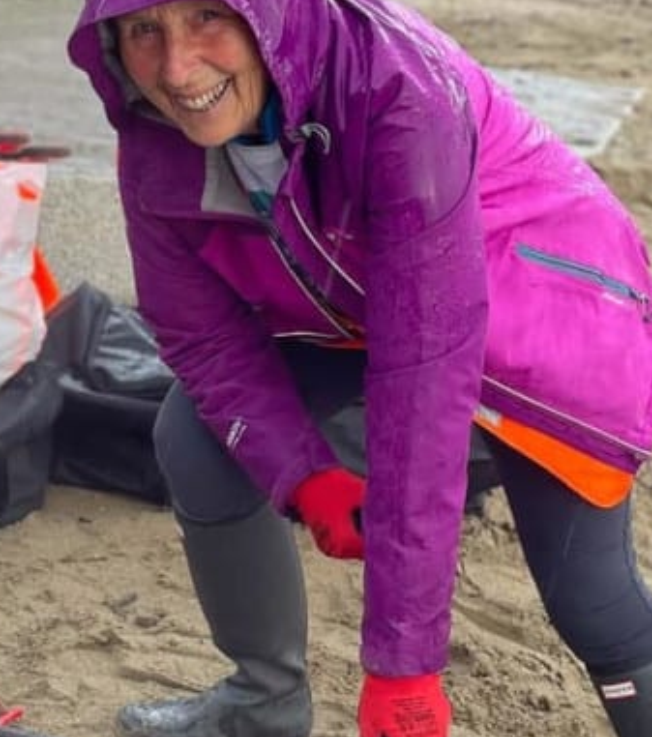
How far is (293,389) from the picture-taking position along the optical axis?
6.96ft

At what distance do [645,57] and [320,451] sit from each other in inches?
465

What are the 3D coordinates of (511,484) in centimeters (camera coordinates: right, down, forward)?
(26, 17, 196)

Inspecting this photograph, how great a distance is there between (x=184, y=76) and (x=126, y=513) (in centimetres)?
169

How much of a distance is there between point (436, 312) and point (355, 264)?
0.20 m

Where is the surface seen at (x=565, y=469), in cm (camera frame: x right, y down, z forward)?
(32, 13, 186)

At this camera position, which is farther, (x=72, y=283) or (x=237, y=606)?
(x=72, y=283)

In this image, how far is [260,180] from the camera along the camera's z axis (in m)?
1.83

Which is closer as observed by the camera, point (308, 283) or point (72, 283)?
point (308, 283)

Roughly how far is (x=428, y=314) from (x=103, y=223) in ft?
10.7

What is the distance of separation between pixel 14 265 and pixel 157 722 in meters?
1.18

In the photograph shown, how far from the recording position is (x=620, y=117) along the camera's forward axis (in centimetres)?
891

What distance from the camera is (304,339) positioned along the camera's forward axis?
2165 mm

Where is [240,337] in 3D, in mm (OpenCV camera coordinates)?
(-132, -48, 2098)

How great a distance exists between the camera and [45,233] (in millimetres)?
4604

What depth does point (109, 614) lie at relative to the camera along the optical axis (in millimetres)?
2816

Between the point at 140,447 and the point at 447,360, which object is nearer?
the point at 447,360

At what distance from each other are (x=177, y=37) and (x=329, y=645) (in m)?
1.49

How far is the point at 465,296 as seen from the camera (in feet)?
5.71

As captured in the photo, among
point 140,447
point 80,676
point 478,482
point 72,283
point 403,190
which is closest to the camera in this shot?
point 403,190

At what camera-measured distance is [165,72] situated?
1.71 metres

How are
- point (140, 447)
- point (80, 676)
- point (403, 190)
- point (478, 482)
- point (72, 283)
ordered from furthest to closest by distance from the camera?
point (72, 283), point (140, 447), point (80, 676), point (478, 482), point (403, 190)

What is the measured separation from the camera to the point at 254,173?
1832 mm
